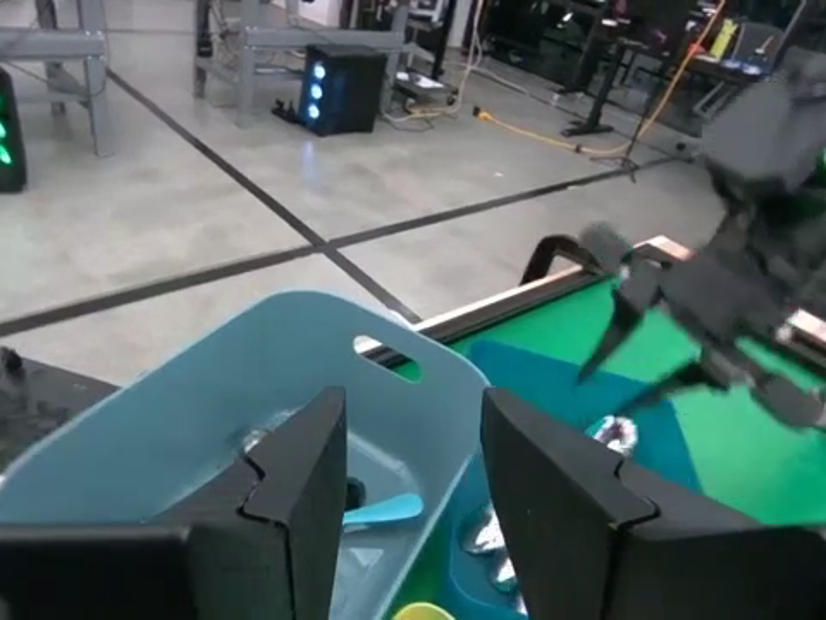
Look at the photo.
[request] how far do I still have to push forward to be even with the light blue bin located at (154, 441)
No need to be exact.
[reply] About 0.20 meters.
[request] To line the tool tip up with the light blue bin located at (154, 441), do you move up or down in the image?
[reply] Down.
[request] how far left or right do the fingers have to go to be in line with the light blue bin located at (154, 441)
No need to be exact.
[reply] 0.14 meters left.
